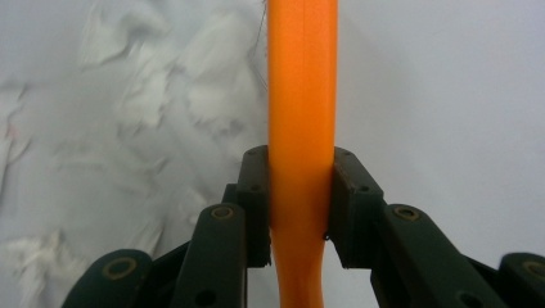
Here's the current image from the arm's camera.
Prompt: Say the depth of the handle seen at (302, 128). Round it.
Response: Relative to the camera, the handle seen at (302, 128) sits at a depth of 9 cm.

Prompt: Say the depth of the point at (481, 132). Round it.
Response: Relative to the camera, the point at (481, 132) sits at a depth of 20 cm.

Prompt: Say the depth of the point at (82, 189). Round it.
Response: Relative to the camera, the point at (82, 189) sits at a depth of 18 cm.

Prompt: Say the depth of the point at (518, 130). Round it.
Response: Relative to the camera, the point at (518, 130) sits at a depth of 20 cm.

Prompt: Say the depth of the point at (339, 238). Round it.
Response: Relative to the camera, the point at (339, 238) sits at a depth of 8 cm.

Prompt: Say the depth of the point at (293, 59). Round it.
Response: Relative to the camera, the point at (293, 59) sits at a depth of 8 cm.

